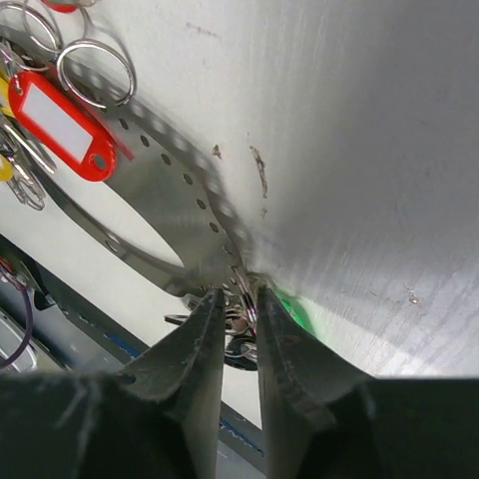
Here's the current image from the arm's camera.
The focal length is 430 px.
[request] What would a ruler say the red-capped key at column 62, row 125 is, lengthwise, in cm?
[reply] approx. 5.1 centimeters
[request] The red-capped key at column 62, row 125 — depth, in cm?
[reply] approx. 15.3 centimeters
